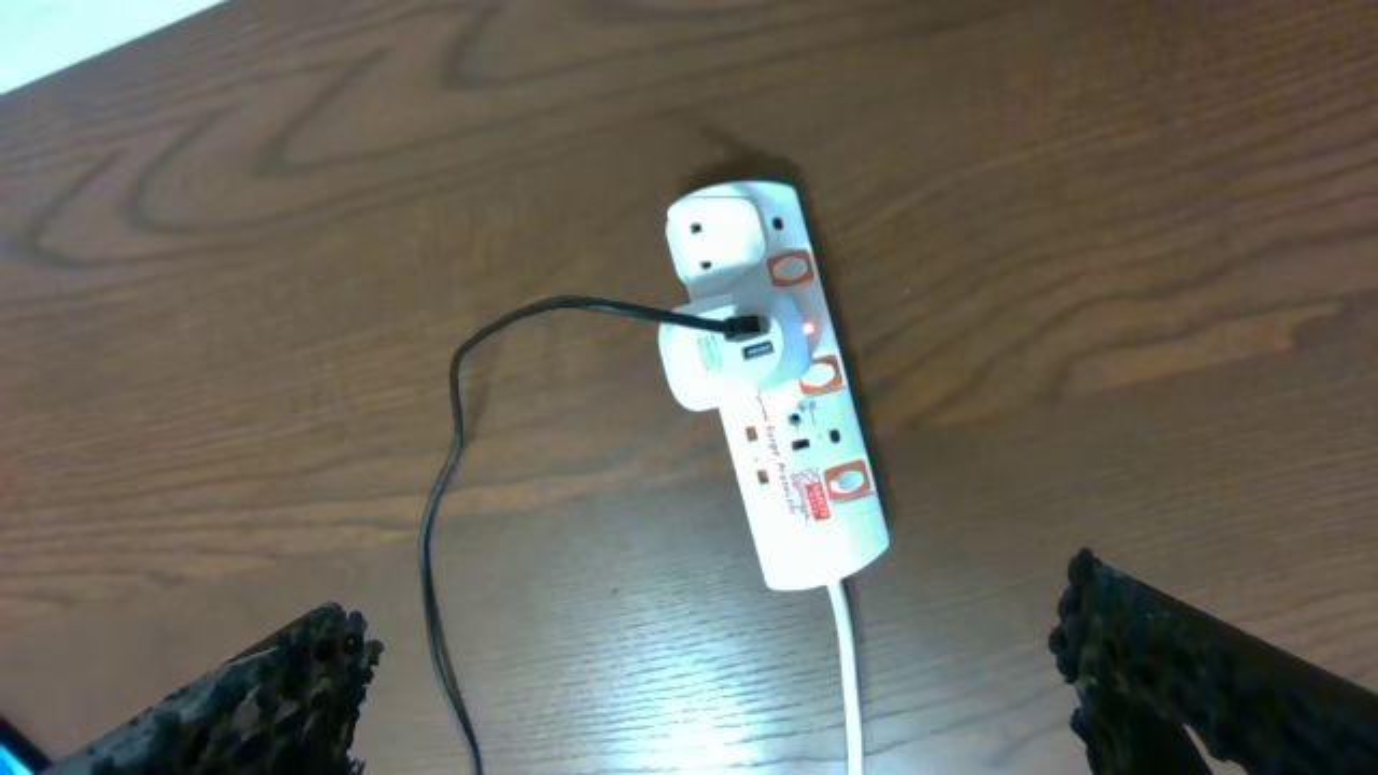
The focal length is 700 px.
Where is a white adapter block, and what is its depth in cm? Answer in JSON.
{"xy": [767, 377], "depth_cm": 31.8}
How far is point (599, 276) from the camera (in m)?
0.392
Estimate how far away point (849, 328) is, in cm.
36.7
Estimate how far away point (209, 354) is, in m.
0.448
